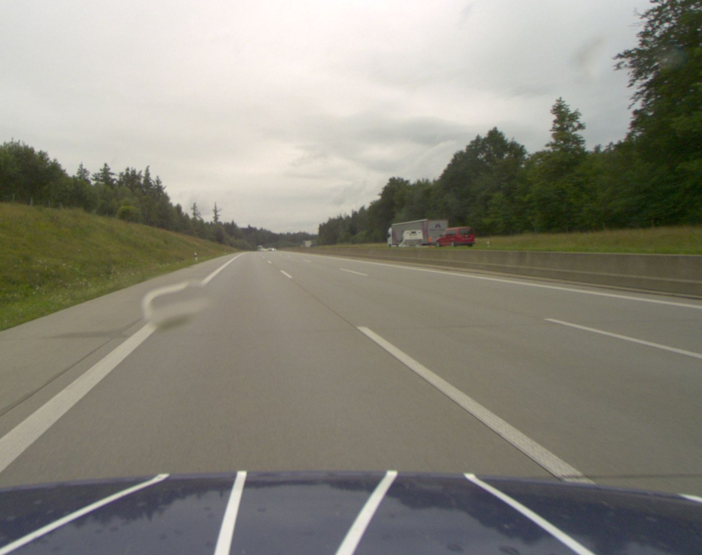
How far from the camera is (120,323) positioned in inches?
352

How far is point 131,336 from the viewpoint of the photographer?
25.5 feet

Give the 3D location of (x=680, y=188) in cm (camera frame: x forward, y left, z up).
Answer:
(5861, -3430, 1009)

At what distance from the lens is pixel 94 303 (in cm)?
1225

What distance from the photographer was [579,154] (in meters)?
78.3

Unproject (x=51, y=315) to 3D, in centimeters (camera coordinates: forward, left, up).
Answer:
(983, 758, -100)

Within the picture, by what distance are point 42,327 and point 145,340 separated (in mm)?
3230

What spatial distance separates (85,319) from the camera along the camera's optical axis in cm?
946

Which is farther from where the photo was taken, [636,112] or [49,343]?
[636,112]

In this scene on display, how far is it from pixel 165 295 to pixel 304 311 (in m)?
6.12

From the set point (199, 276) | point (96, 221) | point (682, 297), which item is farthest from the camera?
point (96, 221)

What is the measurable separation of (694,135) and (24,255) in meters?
61.0

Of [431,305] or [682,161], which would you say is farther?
[682,161]

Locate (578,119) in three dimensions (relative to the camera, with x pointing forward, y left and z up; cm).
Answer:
(7947, -3384, 2511)

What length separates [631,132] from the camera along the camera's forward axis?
68.6m

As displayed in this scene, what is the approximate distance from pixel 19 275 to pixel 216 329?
13.3 m

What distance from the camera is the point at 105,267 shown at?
1030 inches

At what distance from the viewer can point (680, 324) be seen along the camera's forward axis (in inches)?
383

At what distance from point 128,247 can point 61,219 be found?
7092 mm

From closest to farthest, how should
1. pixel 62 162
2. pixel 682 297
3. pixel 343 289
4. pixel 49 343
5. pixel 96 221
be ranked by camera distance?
pixel 49 343 < pixel 682 297 < pixel 343 289 < pixel 96 221 < pixel 62 162

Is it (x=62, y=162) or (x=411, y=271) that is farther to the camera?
(x=62, y=162)

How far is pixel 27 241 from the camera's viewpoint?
74.7 feet

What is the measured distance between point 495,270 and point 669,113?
50966 mm
